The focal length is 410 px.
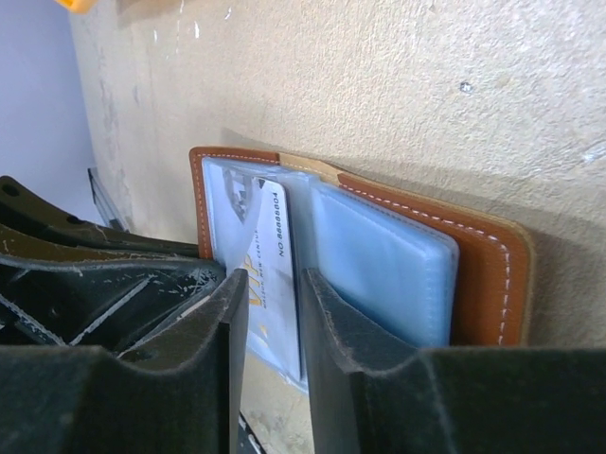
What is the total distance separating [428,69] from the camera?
9.5cm

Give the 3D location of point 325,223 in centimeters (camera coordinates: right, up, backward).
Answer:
(0.6, 0.1, -12.5)

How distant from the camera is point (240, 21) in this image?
0.526 ft

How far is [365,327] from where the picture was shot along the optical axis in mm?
90

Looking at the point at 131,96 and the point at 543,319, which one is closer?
the point at 543,319

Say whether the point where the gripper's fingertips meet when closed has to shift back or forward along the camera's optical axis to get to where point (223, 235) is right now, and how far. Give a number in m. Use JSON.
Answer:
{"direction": "forward", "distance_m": 0.028}

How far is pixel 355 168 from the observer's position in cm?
12.3

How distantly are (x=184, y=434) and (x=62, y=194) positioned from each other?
28.71 inches

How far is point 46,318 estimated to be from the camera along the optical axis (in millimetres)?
173

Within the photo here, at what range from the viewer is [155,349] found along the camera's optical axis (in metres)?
0.074

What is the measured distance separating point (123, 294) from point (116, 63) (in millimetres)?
261

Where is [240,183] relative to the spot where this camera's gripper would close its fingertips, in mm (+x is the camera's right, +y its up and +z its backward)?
(-13, 34, -7)

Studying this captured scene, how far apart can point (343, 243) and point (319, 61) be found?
5.6 centimetres

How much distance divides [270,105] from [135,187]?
0.961 ft

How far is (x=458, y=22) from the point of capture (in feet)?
0.284

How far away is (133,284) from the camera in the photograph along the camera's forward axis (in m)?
0.179

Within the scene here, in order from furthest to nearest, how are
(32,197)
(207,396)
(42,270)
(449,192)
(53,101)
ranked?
1. (53,101)
2. (32,197)
3. (42,270)
4. (449,192)
5. (207,396)

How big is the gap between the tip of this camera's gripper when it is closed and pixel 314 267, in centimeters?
1.9

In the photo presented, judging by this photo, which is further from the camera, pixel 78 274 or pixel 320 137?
pixel 78 274

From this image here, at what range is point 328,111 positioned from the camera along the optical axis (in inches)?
5.04

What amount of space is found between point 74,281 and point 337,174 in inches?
5.00

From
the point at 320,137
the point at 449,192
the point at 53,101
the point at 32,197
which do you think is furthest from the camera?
the point at 53,101

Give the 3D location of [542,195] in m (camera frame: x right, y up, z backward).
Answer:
(0.045, 0.006, -0.080)

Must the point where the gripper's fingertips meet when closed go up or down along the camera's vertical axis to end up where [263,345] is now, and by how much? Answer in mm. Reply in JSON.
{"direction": "down", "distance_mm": 33}

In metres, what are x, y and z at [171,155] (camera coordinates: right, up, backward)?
(-0.089, 0.048, -0.274)

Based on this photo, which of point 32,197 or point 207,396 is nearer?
point 207,396

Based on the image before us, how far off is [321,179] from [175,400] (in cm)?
9.3
